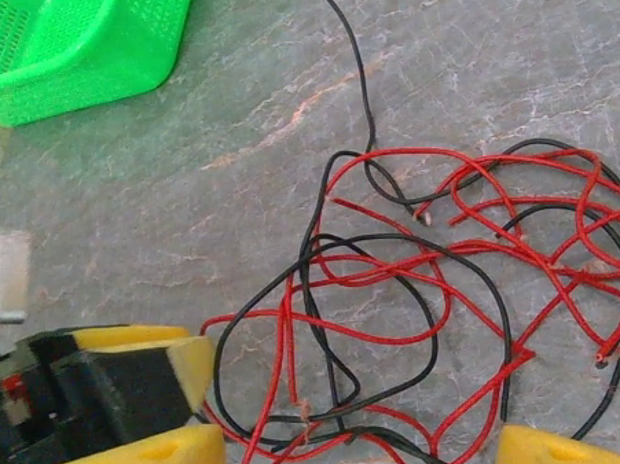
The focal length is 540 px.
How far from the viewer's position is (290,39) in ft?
1.49

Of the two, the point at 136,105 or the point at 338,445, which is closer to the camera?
the point at 338,445

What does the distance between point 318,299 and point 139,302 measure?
0.18 meters

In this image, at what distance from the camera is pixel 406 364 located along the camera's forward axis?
302 mm

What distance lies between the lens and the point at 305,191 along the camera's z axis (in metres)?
0.39

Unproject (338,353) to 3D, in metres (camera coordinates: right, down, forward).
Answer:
(0.018, 0.075, 0.330)

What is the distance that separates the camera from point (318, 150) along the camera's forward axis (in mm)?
396

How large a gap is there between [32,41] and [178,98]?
344 millimetres

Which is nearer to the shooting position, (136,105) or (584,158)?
(584,158)

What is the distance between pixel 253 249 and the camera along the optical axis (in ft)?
1.31

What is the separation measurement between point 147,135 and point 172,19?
111mm

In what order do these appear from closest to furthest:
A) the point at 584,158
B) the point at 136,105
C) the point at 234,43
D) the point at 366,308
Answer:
the point at 584,158, the point at 366,308, the point at 234,43, the point at 136,105

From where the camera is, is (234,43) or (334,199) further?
(234,43)

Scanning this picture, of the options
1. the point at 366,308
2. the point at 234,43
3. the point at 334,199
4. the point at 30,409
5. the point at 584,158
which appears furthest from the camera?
the point at 234,43

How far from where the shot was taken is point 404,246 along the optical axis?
32.9cm

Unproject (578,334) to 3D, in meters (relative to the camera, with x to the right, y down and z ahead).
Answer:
(0.134, 0.051, 0.255)

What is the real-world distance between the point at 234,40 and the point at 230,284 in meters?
0.23

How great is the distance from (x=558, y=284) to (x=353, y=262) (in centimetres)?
12.9

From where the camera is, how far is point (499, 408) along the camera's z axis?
0.869 feet

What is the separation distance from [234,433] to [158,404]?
0.11 m

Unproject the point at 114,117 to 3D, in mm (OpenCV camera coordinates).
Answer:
(-197, -116, 568)

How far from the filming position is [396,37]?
39.0cm

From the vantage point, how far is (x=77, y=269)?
518 mm
